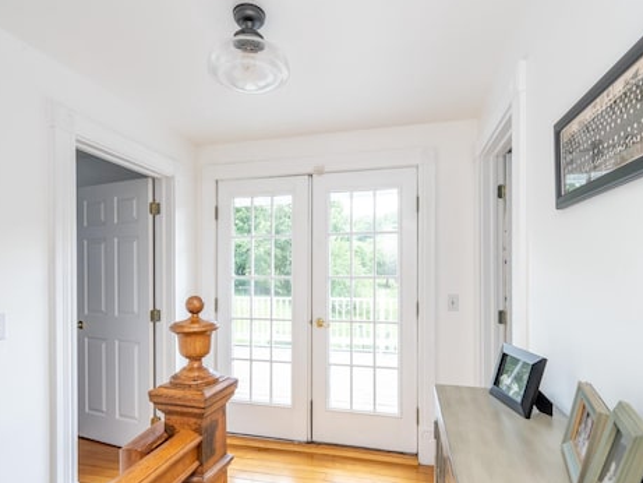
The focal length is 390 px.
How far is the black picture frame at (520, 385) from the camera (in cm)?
105.2
